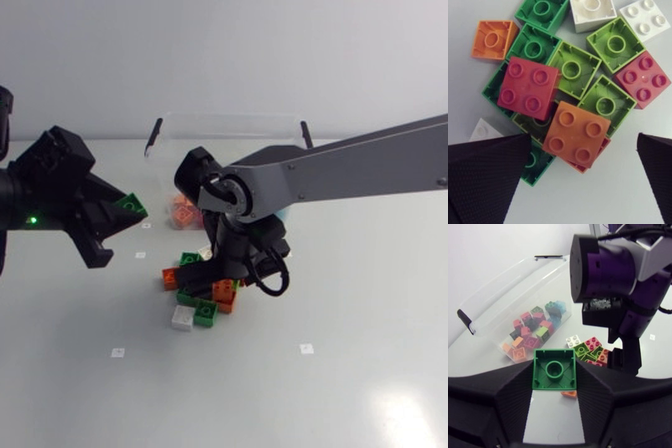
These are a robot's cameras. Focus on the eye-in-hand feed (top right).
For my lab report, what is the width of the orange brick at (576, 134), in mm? 32
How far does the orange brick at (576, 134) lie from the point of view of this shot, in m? 0.105
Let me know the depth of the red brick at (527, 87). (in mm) 107
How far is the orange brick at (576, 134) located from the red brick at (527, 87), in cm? 3.9
